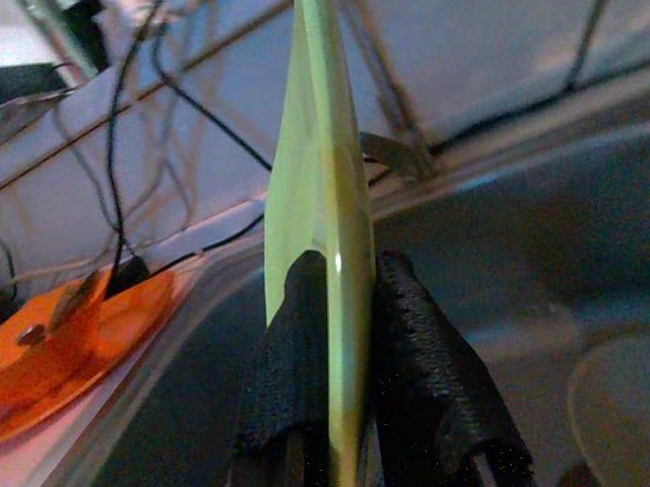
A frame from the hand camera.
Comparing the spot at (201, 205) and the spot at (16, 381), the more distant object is the spot at (201, 205).
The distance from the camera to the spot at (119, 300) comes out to 45.0 centimeters.
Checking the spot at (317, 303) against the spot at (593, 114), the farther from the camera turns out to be the spot at (593, 114).
